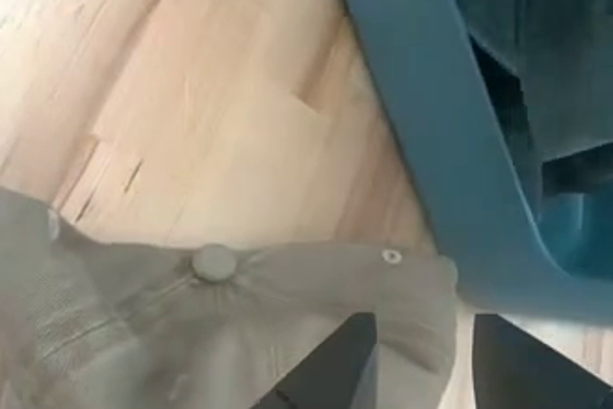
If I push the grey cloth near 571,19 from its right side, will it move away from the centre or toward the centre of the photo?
toward the centre
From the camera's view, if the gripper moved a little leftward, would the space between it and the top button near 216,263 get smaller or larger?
smaller
